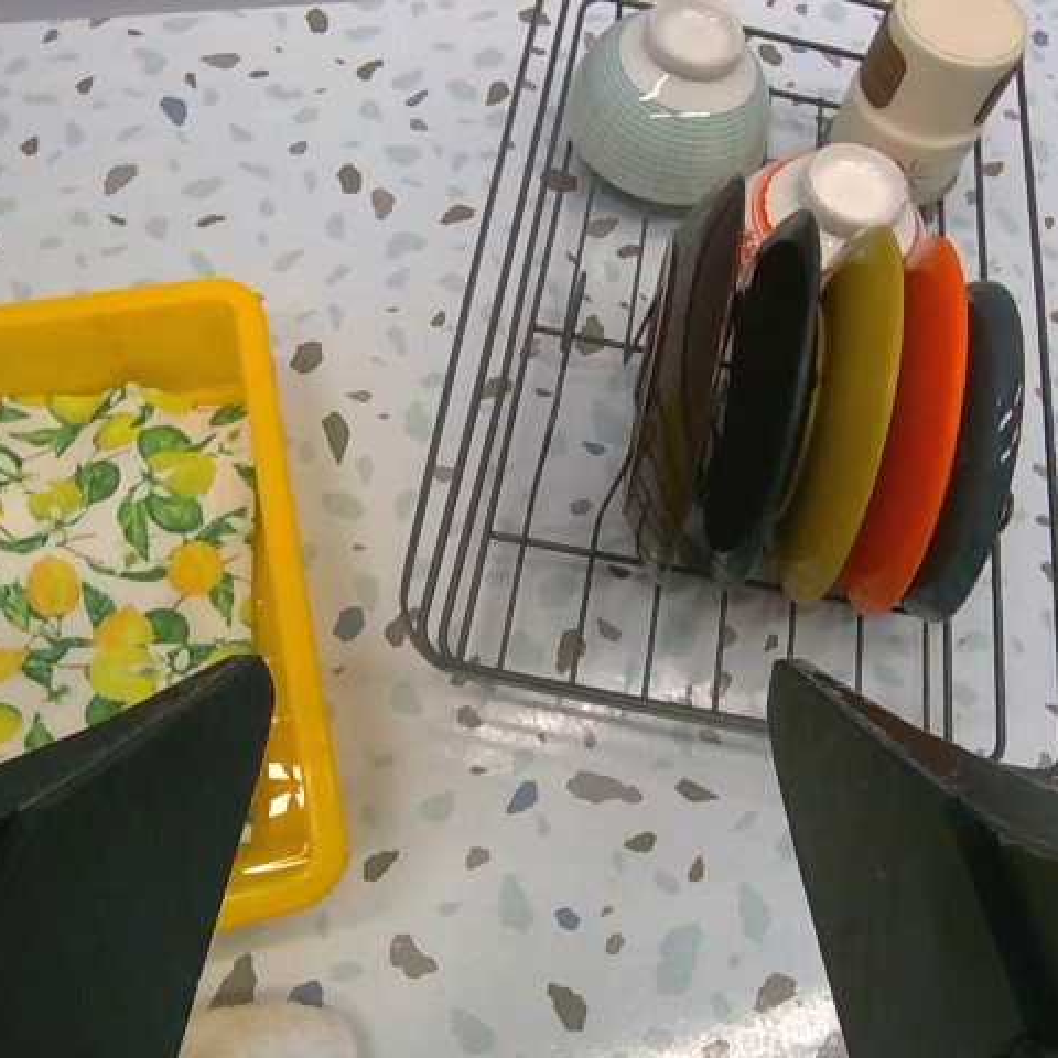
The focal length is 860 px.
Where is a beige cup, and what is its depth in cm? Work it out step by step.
Location: (931, 76)
Edges: (871, 47), (988, 113)
Apparent size = √((988 − 871)² + (113 − 47)²) = 134 px
Physical size ≈ 6.6 cm
Depth = focal length × physical size / apparent size = 860 × 6.6 / 134 = 42.4 cm
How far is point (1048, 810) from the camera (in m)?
0.082
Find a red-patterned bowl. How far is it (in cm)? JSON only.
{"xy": [849, 186], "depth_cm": 38.6}
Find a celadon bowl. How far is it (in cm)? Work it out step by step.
Location: (666, 93)
Edges: (578, 155), (758, 61)
Apparent size = √((758 − 578)² + (155 − 61)²) = 203 px
Physical size ≈ 10.0 cm
Depth = focal length × physical size / apparent size = 860 × 10.0 / 203 = 42.4 cm
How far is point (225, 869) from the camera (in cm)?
12.7
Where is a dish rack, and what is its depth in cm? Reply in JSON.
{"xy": [532, 554], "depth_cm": 39.1}
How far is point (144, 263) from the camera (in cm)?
42.0
